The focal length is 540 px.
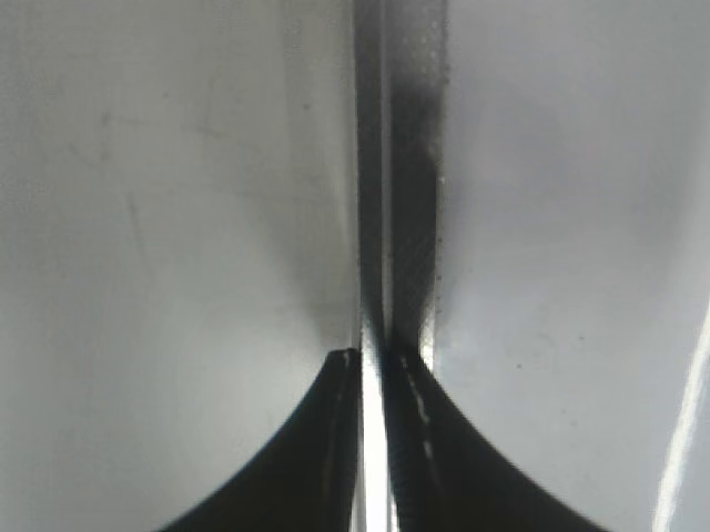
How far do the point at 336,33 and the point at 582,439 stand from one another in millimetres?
112

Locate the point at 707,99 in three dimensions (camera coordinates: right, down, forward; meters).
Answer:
(0.069, -0.029, 0.107)

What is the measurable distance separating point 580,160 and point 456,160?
0.083ft

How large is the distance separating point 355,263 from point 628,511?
10.3cm

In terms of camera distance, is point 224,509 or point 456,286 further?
point 456,286

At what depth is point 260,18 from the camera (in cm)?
10.0

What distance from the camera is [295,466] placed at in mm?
75

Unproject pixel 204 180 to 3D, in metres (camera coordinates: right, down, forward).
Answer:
(-0.031, -0.014, 0.112)

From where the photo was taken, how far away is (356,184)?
4.43 inches

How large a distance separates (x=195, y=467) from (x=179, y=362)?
0.090ft

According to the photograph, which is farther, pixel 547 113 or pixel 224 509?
pixel 547 113

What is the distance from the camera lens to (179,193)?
0.372ft

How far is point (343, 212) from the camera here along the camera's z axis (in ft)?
0.376

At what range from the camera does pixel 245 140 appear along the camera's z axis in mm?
109

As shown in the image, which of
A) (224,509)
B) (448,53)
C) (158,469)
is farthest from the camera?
(158,469)

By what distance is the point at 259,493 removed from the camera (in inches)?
2.70

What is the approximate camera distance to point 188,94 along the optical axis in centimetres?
10.6

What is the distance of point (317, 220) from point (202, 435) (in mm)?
63

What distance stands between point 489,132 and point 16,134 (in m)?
0.093

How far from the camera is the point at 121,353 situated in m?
0.128

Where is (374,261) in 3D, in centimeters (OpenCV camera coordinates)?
(0.4, 0.3, 11.9)

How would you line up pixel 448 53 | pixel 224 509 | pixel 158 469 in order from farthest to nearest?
pixel 158 469, pixel 448 53, pixel 224 509
